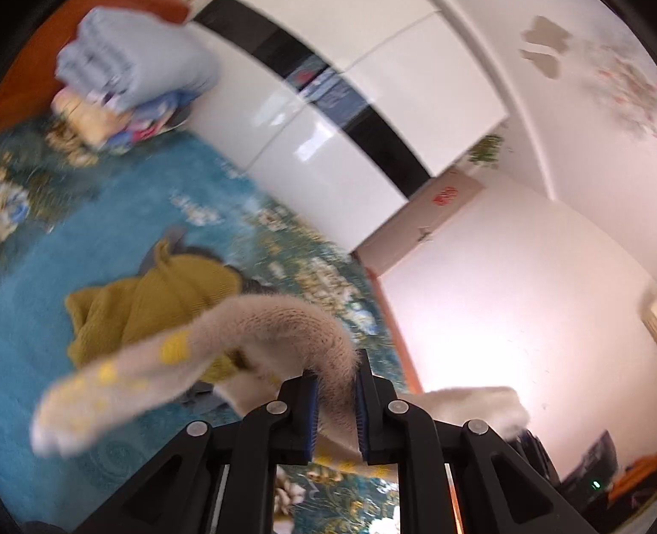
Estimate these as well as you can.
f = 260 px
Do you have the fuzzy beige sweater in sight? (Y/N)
Y
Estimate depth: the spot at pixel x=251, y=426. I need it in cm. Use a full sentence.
Looking through the camera, the spot at pixel x=251, y=426 is about 6.1cm away.
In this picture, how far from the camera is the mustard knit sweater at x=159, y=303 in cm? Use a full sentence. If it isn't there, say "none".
In camera coordinates, the mustard knit sweater at x=159, y=303 has a depth of 33.5cm.
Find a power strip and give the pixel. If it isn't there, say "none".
none
